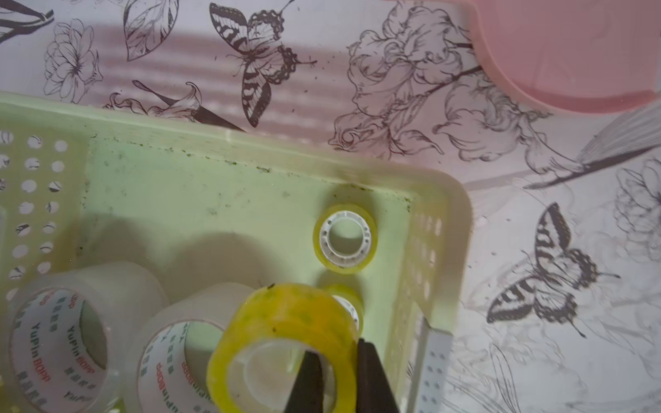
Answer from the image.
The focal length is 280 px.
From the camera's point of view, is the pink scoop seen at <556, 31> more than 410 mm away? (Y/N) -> N
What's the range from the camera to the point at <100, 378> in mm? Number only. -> 233
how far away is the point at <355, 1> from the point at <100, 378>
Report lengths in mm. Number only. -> 340
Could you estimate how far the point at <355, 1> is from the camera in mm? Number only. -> 207
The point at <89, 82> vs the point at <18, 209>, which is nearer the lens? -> point at <18, 209>
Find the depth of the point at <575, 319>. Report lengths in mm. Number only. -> 190
